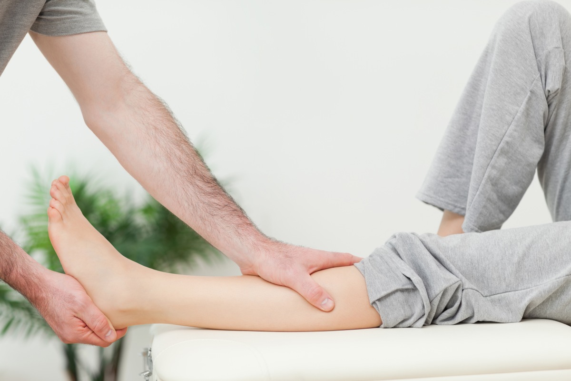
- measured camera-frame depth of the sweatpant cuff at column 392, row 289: 43.4 inches
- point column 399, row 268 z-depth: 44.1 inches
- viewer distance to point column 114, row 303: 44.6 inches
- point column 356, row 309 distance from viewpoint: 43.8 inches
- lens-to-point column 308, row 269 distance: 45.6 inches
